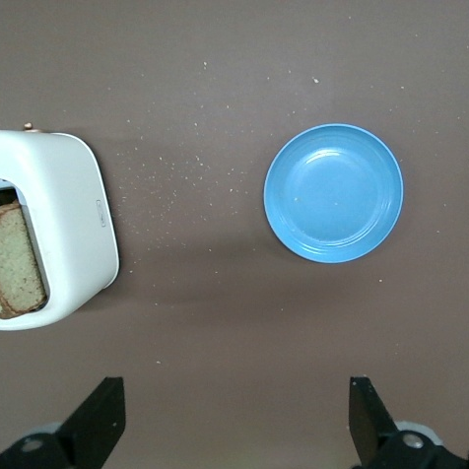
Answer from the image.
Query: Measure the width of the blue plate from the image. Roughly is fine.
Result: 20 centimetres
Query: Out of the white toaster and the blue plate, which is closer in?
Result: The white toaster
